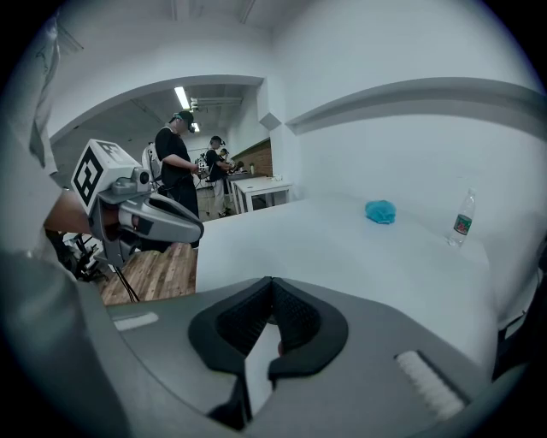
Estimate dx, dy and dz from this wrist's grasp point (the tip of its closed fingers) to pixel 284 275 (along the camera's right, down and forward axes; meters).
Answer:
(0.032, 0.093, 0.195)

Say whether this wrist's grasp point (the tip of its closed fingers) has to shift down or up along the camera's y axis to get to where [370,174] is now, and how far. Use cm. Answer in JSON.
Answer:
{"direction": "up", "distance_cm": 34.5}

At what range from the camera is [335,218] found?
22.00 inches

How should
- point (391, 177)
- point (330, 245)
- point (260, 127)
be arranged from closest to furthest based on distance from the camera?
point (330, 245)
point (391, 177)
point (260, 127)

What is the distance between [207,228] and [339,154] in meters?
1.133

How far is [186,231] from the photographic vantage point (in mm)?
140

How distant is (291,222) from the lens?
559mm

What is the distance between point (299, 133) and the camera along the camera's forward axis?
4.564 feet

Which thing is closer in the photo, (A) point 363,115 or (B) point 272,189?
(A) point 363,115

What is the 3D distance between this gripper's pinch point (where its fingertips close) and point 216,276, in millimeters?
265

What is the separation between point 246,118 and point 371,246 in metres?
3.554

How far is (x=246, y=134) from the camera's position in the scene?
293.2cm

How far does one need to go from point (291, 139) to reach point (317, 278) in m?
1.610

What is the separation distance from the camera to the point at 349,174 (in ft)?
3.108

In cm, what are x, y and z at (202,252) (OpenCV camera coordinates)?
(-24.1, 12.6, 39.9)

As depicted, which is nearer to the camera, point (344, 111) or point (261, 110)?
point (344, 111)

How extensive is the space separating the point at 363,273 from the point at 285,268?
199 millimetres

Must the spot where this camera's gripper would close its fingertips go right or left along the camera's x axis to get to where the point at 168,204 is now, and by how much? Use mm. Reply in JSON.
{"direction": "left", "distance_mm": 147}

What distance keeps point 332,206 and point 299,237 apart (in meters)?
0.369

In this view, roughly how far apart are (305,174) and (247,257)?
1.354 metres

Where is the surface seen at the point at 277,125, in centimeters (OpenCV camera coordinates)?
(4.3, -116.0, 146.4)

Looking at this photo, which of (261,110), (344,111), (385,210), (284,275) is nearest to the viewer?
(284,275)

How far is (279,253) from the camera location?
1.239 ft

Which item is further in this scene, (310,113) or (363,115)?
(310,113)

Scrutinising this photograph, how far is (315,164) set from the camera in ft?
4.206

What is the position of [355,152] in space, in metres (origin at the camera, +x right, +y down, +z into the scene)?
(0.627, -0.488, 0.847)

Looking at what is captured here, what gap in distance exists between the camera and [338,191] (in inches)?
43.13
